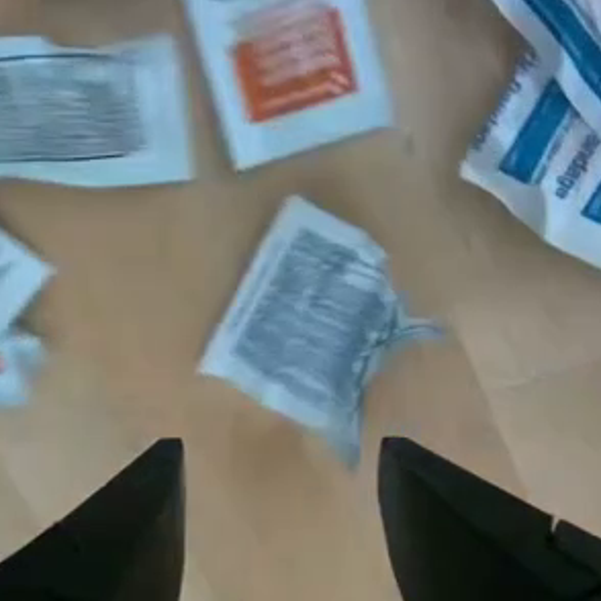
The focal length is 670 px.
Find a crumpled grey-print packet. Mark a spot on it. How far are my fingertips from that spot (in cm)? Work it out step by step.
Where the fingertips would meet: pixel (297, 475), depth ≈ 10.9 cm
Crumpled grey-print packet: pixel (309, 324), depth ≈ 14.8 cm
Forward = object depth - fingertip depth = 14.8 - 10.9 = 3.9 cm
Right of the fingertips ≈ 0.6 cm
Down from the fingertips ≈ -2.7 cm
Total distance = √(forward² + right² + down²) = √(3.9² + 0.6² + (-2.7)²) = 4.8 cm
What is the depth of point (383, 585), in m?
0.177
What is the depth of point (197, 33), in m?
0.127
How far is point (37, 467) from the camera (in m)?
0.194
